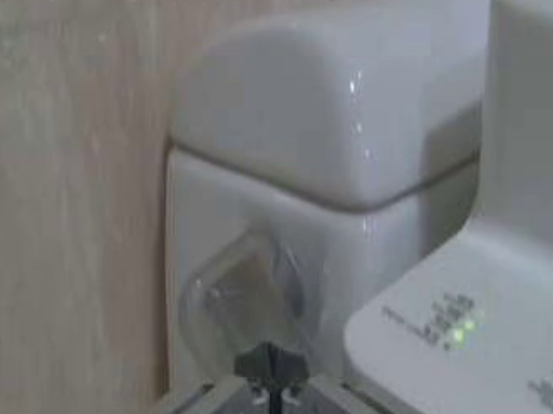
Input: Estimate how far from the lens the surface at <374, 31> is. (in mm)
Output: 267
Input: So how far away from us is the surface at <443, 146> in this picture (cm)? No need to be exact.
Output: 27
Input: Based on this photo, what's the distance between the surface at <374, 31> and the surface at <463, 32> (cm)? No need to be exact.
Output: 6
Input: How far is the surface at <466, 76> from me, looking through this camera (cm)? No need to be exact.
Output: 28
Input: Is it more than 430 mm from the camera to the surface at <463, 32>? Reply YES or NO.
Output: NO
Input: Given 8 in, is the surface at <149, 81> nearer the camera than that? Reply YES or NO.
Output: NO
